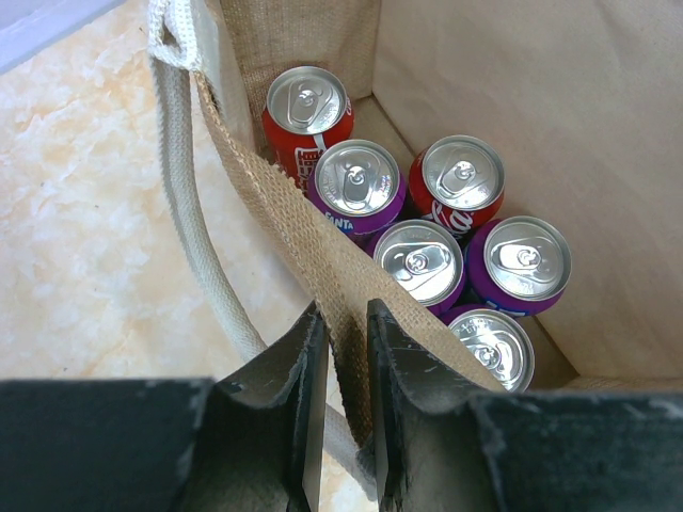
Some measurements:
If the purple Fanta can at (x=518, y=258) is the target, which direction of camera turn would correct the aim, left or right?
right

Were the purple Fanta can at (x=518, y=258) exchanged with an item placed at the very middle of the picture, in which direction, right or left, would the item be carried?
right

